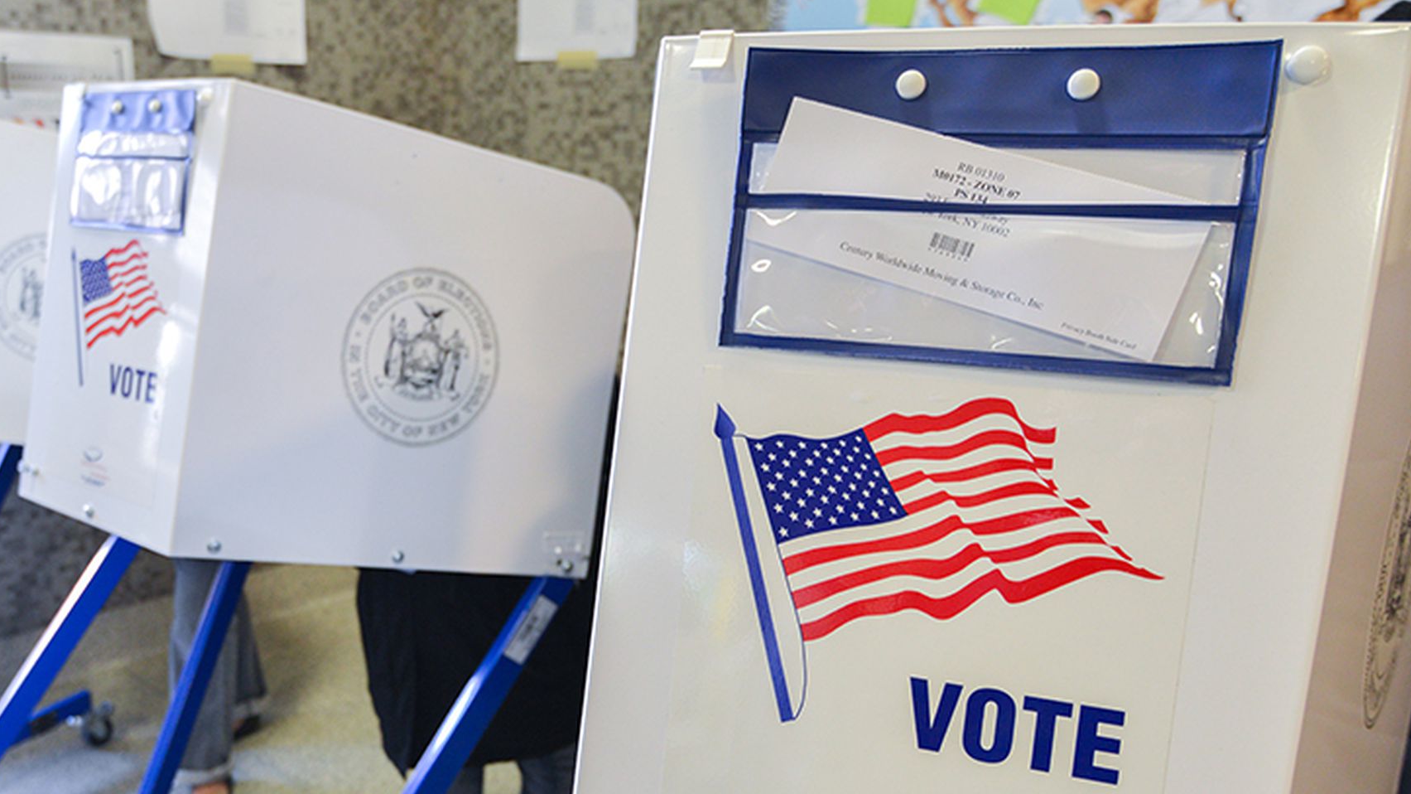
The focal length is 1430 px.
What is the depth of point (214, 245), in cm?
135.7
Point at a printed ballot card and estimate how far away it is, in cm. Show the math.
Position in the image: (979, 245)
Opposite edges: (765, 166), (1182, 289)
Size in pixels = sqrt((1182 - 765)^2 + (289 - 166)^2) = 435 px
True size: about 28.0 cm
Depth = focal length * true size / size in pixels = 1430 * 28.0 / 435 = 92.0 cm
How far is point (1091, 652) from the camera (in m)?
0.908
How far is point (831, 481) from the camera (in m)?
0.954
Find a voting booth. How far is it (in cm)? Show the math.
Position in the image: (320, 336)
Opposite edges: (51, 277), (606, 403)
Size in pixels = sqrt((606 - 51)^2 + (403 - 277)^2) = 569 px
True size: about 58.0 cm
Depth = focal length * true size / size in pixels = 1430 * 58.0 / 569 = 145.8 cm
